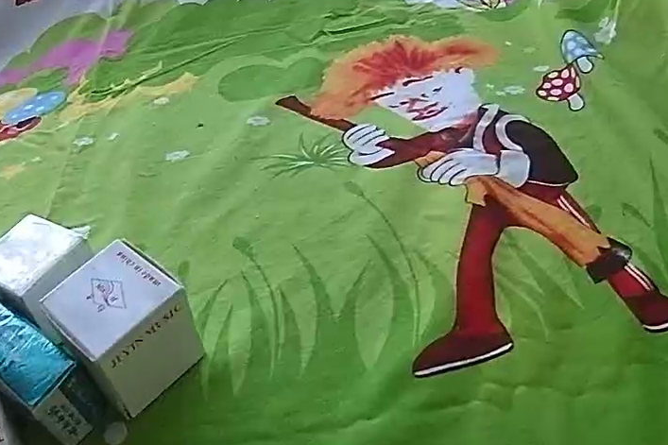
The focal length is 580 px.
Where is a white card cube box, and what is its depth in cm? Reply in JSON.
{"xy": [117, 311], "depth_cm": 19.0}
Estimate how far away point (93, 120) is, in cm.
36.5
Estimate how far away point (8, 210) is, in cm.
31.4
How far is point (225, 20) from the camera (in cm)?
41.8
